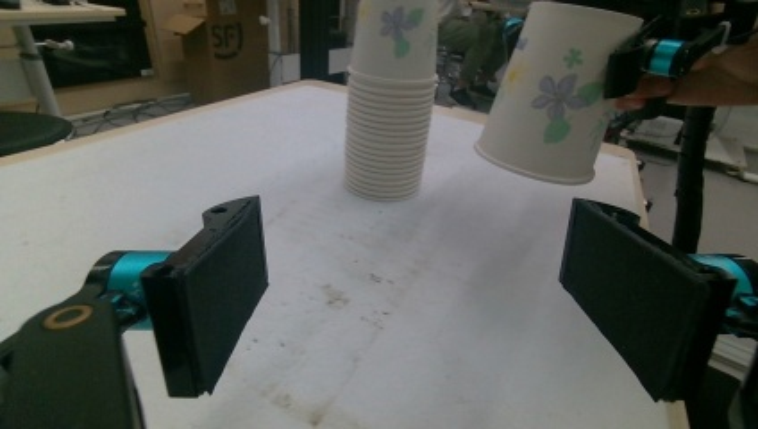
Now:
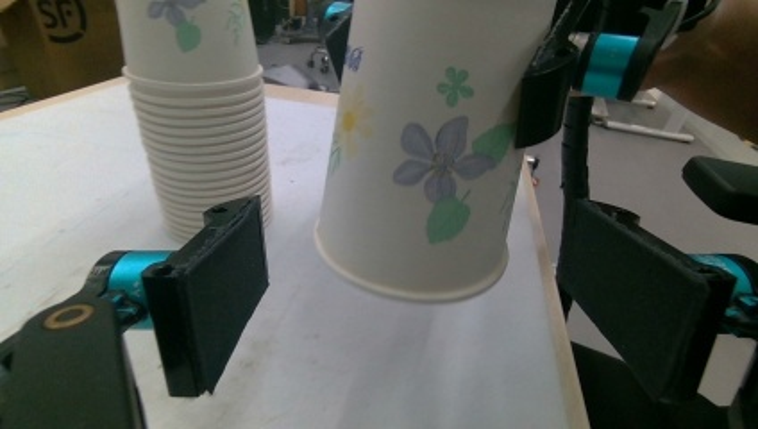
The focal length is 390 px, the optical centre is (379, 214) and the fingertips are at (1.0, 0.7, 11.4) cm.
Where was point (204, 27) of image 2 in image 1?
[412, 43]
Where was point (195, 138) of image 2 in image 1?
[389, 118]
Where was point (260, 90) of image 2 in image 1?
[432, 91]
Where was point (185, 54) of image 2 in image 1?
[396, 60]
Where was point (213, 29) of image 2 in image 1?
[417, 44]
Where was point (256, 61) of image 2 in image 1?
[434, 70]
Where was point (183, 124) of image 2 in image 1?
[384, 107]
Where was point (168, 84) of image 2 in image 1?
[381, 79]
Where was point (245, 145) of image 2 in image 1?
[417, 128]
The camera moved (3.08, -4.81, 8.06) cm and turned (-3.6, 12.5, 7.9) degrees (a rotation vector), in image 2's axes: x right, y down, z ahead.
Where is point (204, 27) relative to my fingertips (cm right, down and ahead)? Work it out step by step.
Match in image 1: (412, 43)
Lens distortion: small
Corrected for the turn = (412, 43) rotated by (3.6, -12.5, -7.9) degrees = (300, 14)
Disparity in x = 300 − 204 = 96 px
Pixels from centre = 300 − 379 = -79 px
Depth = (focal length × move right − pixels from centre × move ahead) ÷ disparity = (390 × 3.08 − (-79) × 8.06) ÷ 96 = (1201.2 − (-636.74)) ÷ 96 = 1837.94 ÷ 96 = 19.1 cm
Right of the camera = (x − centre x) × depth ÷ focal length = (204 − 379) × 19.1 ÷ 390 = -8.6 cm
Down from the camera = (y − centre y) × depth ÷ focal length = (27 − 214) × 19.1 ÷ 390 = -9.2 cm
Offset = (right, down, depth) − fingertips = (-8.6, -9.2, 19.1) − (1.0, 0.7, 11.4) = (-9.6, -9.9, 7.7) cm
Would the fingertips close on that exact spot? no
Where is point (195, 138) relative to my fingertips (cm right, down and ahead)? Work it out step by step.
Match in image 1: (389, 118)
Lens distortion: small
Corrected for the turn = (389, 118) rotated by (3.6, -12.5, -7.9) degrees = (287, 95)
Disparity in x = 287 − 195 = 92 px
Pixels from centre = 287 − 379 = -92 px
Depth = (focal length × move right − pixels from centre × move ahead) ÷ disparity = (390 × 3.08 − (-92) × 8.06) ÷ 92 = (1201.2 − (-741.52)) ÷ 92 = 1942.72 ÷ 92 = 21.1 cm
Right of the camera = (x − centre x) × depth ÷ focal length = (195 − 379) × 21.1 ÷ 390 = -10.0 cm
Down from the camera = (y − centre y) × depth ÷ focal length = (138 − 214) × 21.1 ÷ 390 = -4.1 cm
Offset = (right, down, depth) − fingertips = (-10.0, -4.1, 21.1) − (1.0, 0.7, 11.4) = (-11.0, -4.8, 9.7) cm
Would the fingertips close on that exact spot? no
